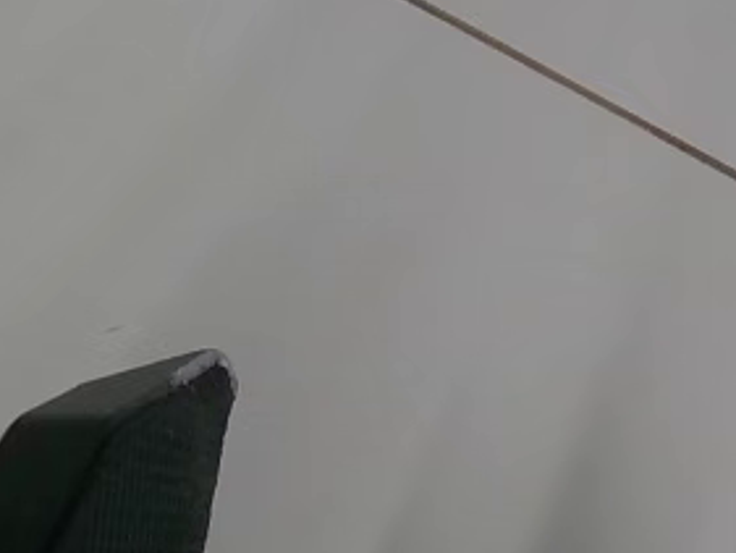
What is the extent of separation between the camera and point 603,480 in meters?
0.196

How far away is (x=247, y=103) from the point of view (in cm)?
22.9

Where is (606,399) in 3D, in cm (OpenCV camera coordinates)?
(4.9, 2.5, 20.6)

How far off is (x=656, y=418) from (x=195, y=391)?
136 mm

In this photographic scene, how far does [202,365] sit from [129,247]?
0.361 ft

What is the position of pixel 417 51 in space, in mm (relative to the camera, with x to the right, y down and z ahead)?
(13, -54, 250)

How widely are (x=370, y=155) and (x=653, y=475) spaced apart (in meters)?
0.091

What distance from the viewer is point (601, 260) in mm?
226

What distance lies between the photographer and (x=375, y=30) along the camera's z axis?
25.1 centimetres

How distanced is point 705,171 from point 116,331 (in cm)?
14.6

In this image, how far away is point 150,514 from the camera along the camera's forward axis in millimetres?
81

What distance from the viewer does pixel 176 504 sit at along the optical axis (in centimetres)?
8.8

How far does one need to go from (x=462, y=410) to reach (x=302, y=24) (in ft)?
0.339

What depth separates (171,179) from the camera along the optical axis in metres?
0.213

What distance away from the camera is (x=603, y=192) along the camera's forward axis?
238 mm

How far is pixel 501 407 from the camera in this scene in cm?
20.0

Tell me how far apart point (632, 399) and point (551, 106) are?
8.0cm

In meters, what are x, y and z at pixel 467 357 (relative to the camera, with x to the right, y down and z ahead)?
(0.020, 0.016, 0.205)
